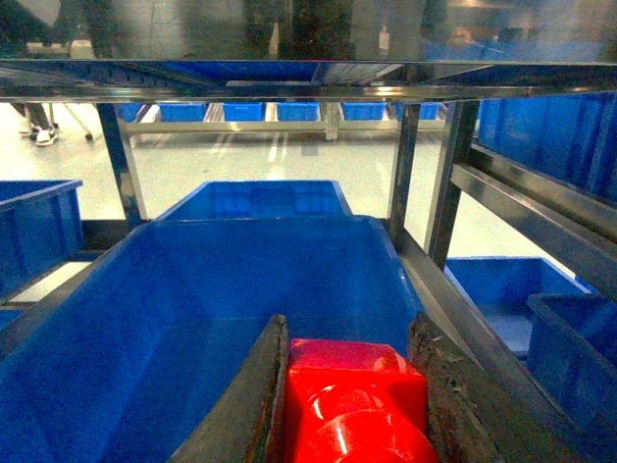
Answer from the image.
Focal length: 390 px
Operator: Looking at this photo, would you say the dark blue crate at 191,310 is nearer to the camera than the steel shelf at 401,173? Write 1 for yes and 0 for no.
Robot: 1
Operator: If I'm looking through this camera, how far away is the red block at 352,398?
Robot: 7.6 cm
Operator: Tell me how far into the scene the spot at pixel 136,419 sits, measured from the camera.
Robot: 44.2 cm
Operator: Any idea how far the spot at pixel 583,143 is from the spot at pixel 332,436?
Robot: 67.4 cm
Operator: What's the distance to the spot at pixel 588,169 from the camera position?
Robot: 56.3 cm
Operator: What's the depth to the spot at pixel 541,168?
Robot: 68.8 cm
